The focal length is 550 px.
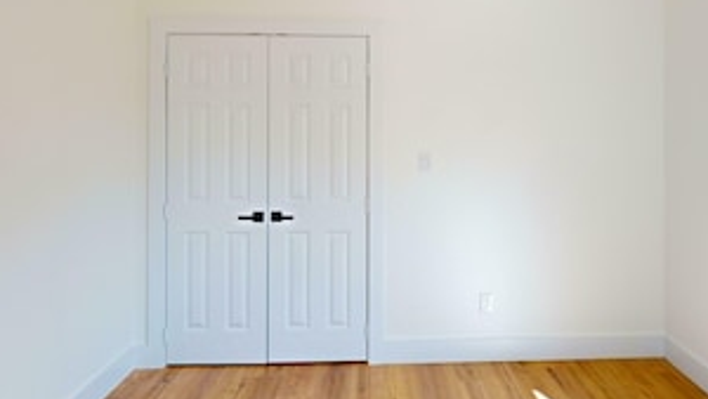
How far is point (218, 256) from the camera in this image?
3.45m

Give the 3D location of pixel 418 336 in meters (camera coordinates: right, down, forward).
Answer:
(0.42, 0.80, 3.41)

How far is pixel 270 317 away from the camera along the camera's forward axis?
3466mm

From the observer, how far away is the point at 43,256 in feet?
8.46

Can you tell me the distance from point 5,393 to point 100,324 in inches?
27.7

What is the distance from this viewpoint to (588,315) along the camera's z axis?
334 cm

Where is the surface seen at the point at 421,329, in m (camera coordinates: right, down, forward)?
(0.43, 0.76, 3.41)

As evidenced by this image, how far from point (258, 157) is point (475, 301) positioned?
158cm

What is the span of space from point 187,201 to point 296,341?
106cm

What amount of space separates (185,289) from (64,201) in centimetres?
99

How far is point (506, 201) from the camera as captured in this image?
329 cm

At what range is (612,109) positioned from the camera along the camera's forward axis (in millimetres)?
3187

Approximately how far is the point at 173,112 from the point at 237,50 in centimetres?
53

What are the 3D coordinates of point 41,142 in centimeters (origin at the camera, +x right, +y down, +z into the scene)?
(-133, -27, 250)

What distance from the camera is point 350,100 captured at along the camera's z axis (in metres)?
3.27

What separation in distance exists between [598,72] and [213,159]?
7.88 feet

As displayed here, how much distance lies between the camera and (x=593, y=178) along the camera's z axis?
10.6ft

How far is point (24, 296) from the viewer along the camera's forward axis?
97.0 inches
